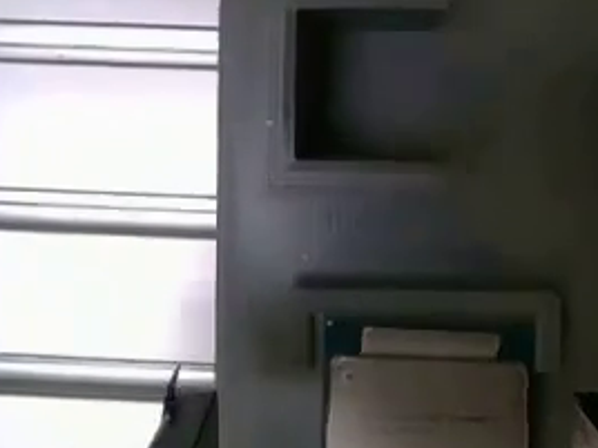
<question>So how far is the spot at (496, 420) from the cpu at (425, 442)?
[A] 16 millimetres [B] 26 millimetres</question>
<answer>A</answer>
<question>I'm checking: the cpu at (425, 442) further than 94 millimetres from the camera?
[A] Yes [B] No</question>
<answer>A</answer>
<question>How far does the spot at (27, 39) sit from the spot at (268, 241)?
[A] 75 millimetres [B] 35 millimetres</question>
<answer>A</answer>
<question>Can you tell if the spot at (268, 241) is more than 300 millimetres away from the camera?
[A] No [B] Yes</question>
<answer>A</answer>
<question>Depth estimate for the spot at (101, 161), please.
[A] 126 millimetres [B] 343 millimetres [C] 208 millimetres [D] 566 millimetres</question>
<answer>C</answer>
